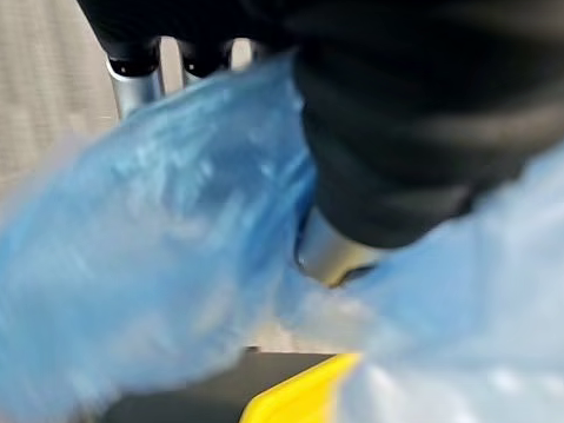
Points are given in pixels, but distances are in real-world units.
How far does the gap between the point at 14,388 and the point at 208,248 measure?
6.5 cm

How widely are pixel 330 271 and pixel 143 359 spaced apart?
63 millimetres

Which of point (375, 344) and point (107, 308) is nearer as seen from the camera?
point (107, 308)

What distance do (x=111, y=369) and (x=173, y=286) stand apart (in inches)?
1.35

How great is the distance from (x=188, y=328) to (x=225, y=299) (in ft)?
0.05

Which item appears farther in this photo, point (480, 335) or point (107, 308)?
point (480, 335)

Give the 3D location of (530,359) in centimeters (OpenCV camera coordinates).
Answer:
(11.2, 6.7, 17.3)

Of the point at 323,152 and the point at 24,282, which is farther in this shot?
the point at 24,282

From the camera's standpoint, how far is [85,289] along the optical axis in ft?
0.31

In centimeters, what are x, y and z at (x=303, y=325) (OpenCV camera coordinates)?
(0.7, 4.0, 13.0)

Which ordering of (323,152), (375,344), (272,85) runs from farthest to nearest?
(375,344)
(272,85)
(323,152)

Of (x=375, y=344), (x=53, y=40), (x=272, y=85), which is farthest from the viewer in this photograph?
(x=53, y=40)

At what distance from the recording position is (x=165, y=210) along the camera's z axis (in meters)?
0.09

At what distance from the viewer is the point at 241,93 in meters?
0.09

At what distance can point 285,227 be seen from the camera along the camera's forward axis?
9.2 centimetres

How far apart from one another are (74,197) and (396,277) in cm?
10.0

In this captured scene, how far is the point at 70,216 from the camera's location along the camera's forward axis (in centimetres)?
9.1

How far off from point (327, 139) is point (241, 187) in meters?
0.03

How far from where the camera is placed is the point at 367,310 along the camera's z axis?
0.423ft

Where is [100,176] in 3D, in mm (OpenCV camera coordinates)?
(-45, -9, 89)

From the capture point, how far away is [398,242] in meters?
0.07

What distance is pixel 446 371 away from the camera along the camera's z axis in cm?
16.8

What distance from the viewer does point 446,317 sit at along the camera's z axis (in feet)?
0.49
